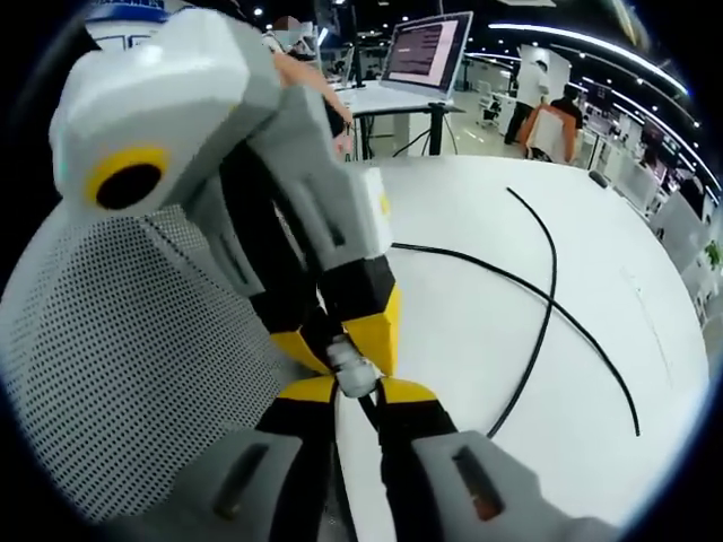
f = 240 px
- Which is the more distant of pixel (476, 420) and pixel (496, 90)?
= pixel (496, 90)
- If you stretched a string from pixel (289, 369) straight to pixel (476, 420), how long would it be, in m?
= 0.181
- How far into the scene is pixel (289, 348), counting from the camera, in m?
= 0.116
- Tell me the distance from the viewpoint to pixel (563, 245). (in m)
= 0.308
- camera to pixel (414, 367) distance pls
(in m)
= 0.209
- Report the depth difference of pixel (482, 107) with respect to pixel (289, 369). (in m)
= 3.673
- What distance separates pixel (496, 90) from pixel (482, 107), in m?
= 0.588
